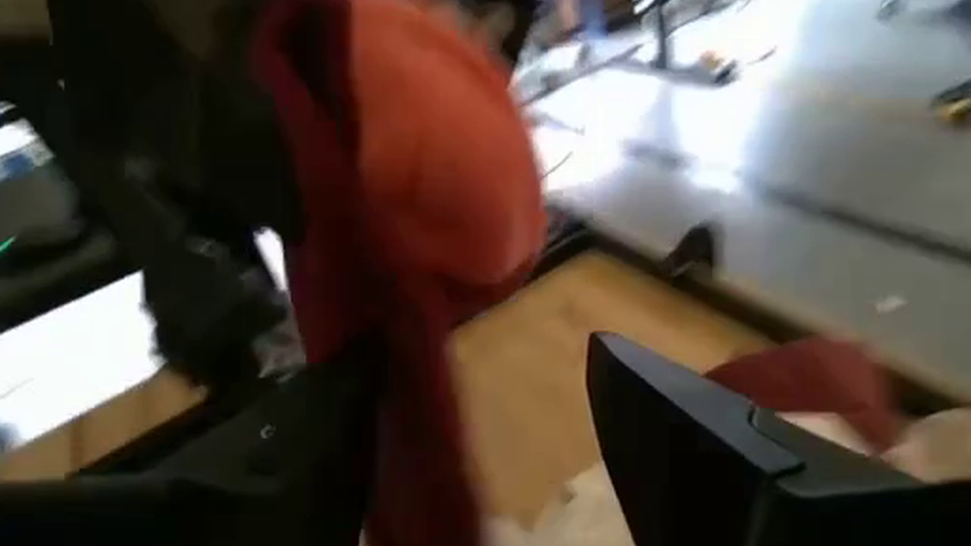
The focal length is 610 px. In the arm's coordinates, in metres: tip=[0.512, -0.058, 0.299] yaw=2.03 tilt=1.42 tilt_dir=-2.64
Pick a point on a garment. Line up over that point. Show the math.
Garment: pixel (410, 210)
Going straight down, the gripper lands at: (497, 353)
Error right in the picture ≈ -0.006 m
Error up in the picture ≈ 0.001 m
Picture right, in the arm's axes = (cos(yaw), sin(yaw)) = (cos(2.03), sin(2.03)) = (-0.443, 0.896)
Picture up, in the arm's axes = (-sin(yaw), cos(yaw)) = (-0.896, -0.443)
Move = error right × picture right + error up × picture up = -0.006 × (-0.443, 0.896) + 0.001 × (-0.896, -0.443) = (0.002, -0.006) m
New position = tip + move = (0.512, -0.058) + (0.002, -0.006) = (0.514, -0.064) m
Distance to move = √(0.002² + (-0.006)²) = 0.006 m
Already lined up (within 0.02 m)? 0.006 < 0.02, so yes
